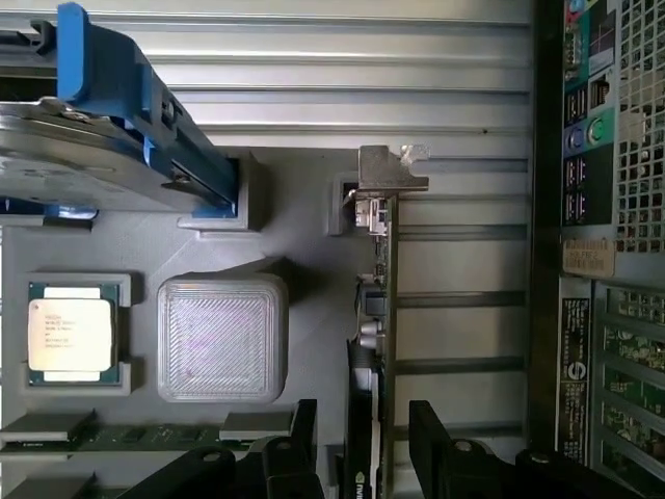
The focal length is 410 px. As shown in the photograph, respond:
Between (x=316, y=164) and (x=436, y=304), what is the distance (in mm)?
107

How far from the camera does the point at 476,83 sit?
0.239m

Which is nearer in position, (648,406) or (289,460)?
(289,460)

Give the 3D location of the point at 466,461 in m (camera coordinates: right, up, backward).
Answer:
(0.031, -0.048, -0.094)

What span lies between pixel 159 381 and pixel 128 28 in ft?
0.733

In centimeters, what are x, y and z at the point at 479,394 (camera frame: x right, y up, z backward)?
(8.8, -8.3, -24.3)

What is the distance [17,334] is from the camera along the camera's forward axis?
0.727ft

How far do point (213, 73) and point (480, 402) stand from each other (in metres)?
0.248

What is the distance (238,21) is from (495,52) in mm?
151

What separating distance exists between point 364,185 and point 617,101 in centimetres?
14.8

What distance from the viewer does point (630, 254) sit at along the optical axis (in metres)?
0.173

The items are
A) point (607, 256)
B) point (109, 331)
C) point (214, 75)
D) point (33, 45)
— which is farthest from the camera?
point (214, 75)

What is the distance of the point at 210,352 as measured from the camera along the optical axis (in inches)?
3.49

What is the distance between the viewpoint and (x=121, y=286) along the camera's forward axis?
215mm

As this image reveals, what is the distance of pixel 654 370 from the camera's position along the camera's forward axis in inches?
7.54

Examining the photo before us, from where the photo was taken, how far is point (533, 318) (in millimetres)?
225

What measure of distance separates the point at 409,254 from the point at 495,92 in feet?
0.355

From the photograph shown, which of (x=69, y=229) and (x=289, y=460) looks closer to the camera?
(x=289, y=460)

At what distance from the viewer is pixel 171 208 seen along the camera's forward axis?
0.669 ft

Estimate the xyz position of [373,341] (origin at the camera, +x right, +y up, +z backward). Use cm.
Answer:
(1.7, -3.5, -16.3)

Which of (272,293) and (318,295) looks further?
(318,295)

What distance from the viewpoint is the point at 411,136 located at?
0.781 feet

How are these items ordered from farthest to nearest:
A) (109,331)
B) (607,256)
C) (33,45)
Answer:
(109,331) > (607,256) > (33,45)
